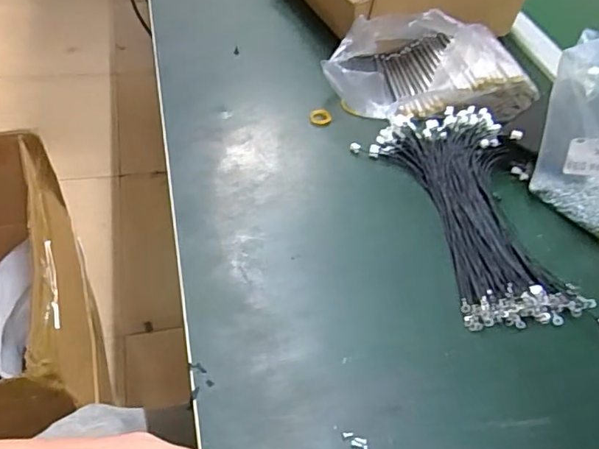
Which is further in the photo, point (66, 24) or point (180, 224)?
point (66, 24)

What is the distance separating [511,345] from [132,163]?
1268 millimetres

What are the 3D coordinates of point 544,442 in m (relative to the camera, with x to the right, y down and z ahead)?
(0.135, 0.120, 0.297)

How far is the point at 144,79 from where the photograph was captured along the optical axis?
1.701 metres

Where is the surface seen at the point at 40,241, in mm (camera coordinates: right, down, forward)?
(-316, 21, 638)

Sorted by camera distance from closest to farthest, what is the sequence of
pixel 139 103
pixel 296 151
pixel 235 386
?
pixel 235 386
pixel 296 151
pixel 139 103

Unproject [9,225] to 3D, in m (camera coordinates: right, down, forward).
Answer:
(-0.481, 0.002, 0.865)

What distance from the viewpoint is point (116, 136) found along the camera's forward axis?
149.1 cm

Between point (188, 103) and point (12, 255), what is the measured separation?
0.526 m

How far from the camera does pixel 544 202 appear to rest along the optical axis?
0.426 meters

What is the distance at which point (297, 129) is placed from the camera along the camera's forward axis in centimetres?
45.7

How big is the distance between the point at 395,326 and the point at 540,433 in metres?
0.098

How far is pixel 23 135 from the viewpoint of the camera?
2.397 feet

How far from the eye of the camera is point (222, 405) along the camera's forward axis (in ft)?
0.963

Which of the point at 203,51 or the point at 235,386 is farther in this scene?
the point at 203,51

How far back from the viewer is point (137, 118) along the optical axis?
1.545 meters

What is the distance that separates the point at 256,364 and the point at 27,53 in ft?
5.741

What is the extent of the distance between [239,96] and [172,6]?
191 mm

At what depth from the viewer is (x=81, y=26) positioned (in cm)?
180.4

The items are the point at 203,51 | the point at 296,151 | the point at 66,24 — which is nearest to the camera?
the point at 296,151

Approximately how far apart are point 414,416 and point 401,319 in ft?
0.204

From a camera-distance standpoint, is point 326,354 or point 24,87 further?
point 24,87

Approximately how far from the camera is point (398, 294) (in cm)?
35.1
